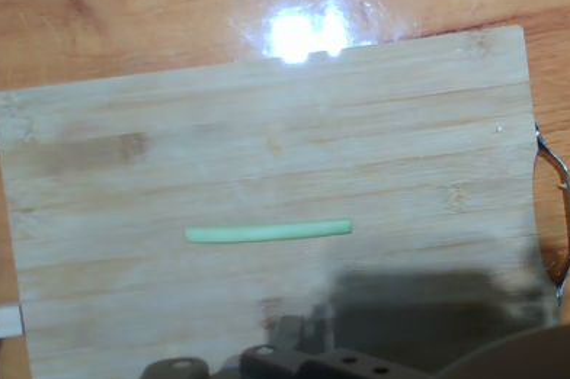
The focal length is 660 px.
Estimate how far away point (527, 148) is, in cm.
40.8
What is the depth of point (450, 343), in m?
0.411
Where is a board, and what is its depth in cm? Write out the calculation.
Pixel: (375, 137)
Opposite edges: (17, 260), (530, 194)
Apparent size = sqrt((530 - 17)^2 + (260 - 194)^2) = 517 px
Physical size: about 32.2 cm
Depth = focal length * physical size / apparent size = 660 * 32.2 / 517 = 41.1 cm
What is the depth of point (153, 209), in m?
0.410
